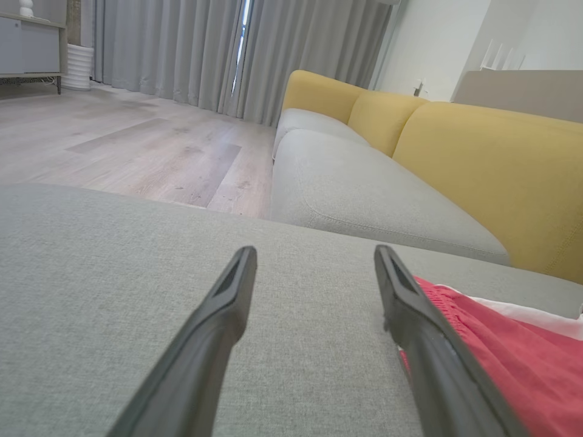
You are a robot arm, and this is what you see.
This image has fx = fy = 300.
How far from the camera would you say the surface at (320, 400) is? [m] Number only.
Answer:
0.18
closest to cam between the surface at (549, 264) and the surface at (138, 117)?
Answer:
surface at (549, 264)
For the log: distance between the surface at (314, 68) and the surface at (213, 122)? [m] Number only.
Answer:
1.32
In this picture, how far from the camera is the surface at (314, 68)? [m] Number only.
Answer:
3.35
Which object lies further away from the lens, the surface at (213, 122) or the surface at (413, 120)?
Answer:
surface at (213, 122)
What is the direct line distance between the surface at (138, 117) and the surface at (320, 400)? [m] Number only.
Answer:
2.63
